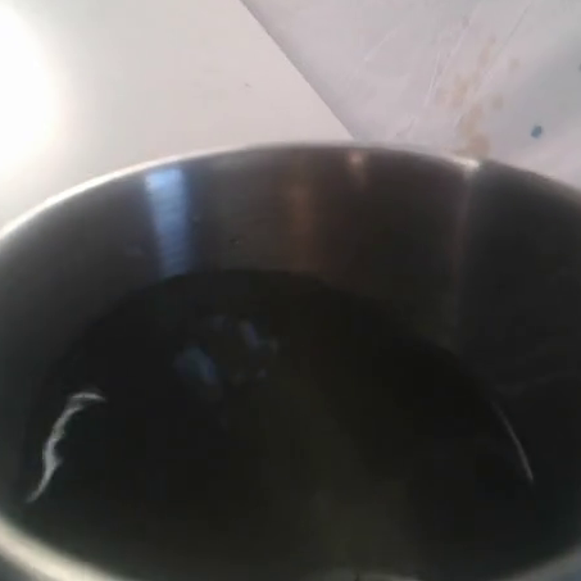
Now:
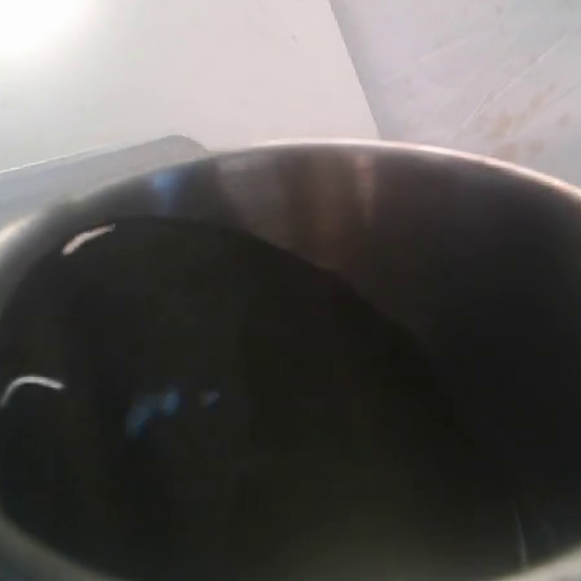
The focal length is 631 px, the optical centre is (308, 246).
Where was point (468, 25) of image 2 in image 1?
[396, 10]
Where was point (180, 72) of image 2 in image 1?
[143, 157]
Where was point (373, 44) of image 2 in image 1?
[319, 60]
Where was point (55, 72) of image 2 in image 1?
[27, 201]
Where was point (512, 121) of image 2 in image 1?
[467, 84]
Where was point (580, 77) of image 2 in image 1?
[514, 20]
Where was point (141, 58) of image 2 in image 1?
[103, 158]
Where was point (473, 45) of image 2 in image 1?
[408, 27]
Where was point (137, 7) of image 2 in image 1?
[86, 112]
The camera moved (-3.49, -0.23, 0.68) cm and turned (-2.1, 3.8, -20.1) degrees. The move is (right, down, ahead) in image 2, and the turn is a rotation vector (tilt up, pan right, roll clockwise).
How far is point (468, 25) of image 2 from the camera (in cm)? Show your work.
In image 1: (396, 10)
Lens distortion: small
Without the rotation = (396, 10) rotated by (2.1, -3.8, 20.1) degrees = (435, 24)
Parallax in x = 435 − 468 = -33 px
Pixels from centre = 435 − 308 = 127 px
Depth = (focal length × move right − pixels from centre × move ahead) ÷ parallax = (631 × (-3.49) − 127 × 0.68) ÷ (-33) = (-2202.19 − 86.36) ÷ (-33) = -2288.55 ÷ (-33) = 69.4 cm
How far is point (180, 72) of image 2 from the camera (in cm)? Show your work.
In image 1: (143, 157)
Lens distortion: small
Without the rotation = (143, 157) rotated by (2.1, -3.8, 20.1) degrees = (143, 72)
Parallax in x = 143 − 180 = -37 px
Pixels from centre = 143 − 308 = -165 px
Depth = (focal length × move right − pixels from centre × move ahead) ÷ parallax = (631 × (-3.49) − (-165) × 0.68) ÷ (-37) = (-2202.19 − (-112.2)) ÷ (-37) = -2089.99 ÷ (-37) = 56.5 cm
